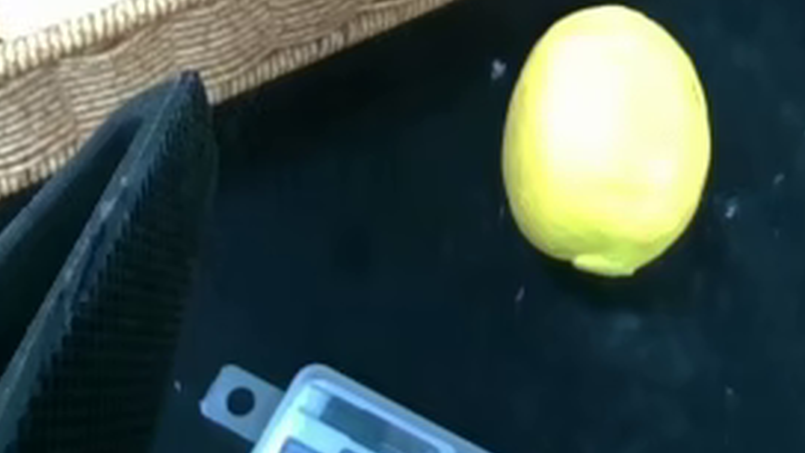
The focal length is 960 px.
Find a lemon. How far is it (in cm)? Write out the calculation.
Location: (608, 119)
Edges: (606, 7), (606, 273)
Size in the image = 273 - 7 = 266 px
Actual size ≈ 7.7 cm
Distance from the camera = focal length * actual size / size in the image = 960 * 7.7 / 266 = 27.8 cm
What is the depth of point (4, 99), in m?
0.243
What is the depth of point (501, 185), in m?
0.311
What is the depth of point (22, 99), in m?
0.247
